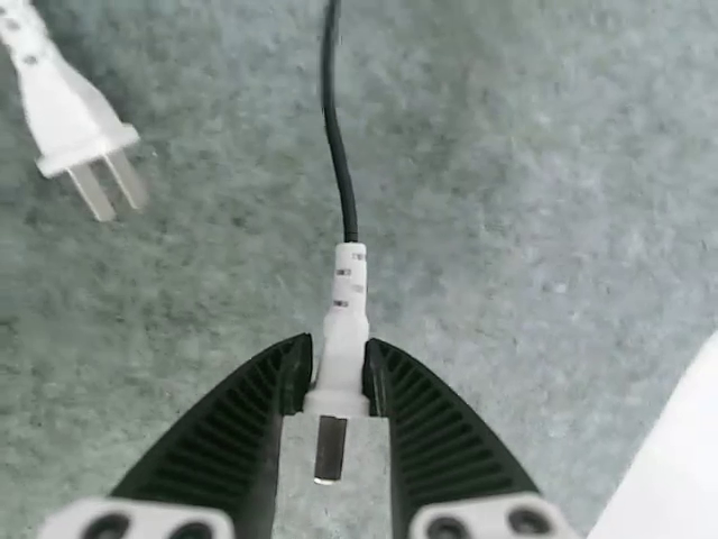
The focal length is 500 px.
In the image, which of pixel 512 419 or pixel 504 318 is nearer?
pixel 504 318

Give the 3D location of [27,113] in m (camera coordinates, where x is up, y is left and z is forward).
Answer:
(0.037, 0.080, 0.119)

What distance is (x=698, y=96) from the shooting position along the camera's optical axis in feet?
0.833

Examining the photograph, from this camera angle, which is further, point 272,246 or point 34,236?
point 272,246

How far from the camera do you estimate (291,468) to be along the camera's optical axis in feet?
0.677

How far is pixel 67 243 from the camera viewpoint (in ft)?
0.466

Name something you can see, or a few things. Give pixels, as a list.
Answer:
- white plug [344, 298]

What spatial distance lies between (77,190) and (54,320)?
0.039 m

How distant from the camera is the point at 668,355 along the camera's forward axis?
32.8 centimetres

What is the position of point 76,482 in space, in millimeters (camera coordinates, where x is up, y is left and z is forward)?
(-70, 97, 167)

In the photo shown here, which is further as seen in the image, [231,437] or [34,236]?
[34,236]

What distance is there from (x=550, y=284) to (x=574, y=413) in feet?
0.319

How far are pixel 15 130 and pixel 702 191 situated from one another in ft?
1.041

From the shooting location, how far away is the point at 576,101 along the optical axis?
21.6 centimetres

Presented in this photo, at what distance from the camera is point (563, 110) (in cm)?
21.4

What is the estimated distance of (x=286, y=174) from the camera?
16.6cm

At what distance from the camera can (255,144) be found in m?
0.158

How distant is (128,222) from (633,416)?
1.059 feet
